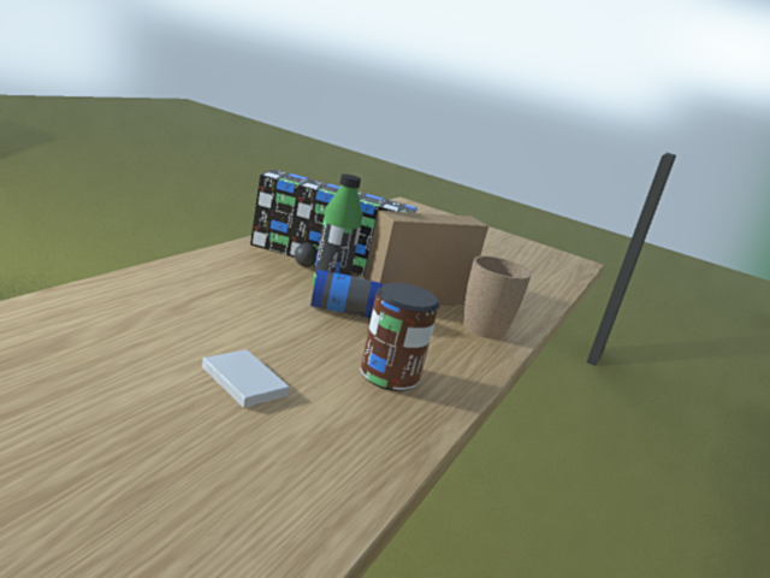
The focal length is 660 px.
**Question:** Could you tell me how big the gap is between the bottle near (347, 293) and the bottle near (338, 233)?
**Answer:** about 3 centimeters

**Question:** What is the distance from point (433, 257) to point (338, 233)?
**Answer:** about 15 centimeters

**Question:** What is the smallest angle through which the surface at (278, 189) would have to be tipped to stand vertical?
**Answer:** about 0°

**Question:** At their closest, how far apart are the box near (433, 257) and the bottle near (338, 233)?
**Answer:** about 2 centimeters

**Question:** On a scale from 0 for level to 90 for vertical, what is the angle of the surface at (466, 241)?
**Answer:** about 90°

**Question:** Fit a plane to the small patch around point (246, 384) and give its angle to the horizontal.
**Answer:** about 0°

